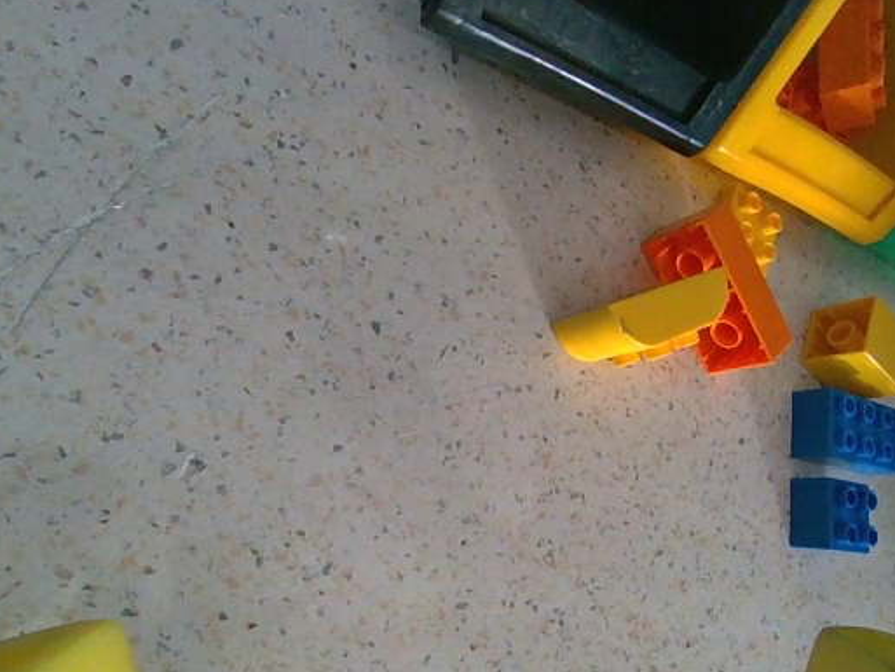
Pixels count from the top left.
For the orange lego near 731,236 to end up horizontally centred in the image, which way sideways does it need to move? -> left
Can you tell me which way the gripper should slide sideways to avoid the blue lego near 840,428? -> left
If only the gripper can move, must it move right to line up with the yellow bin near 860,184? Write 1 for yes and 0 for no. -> 1
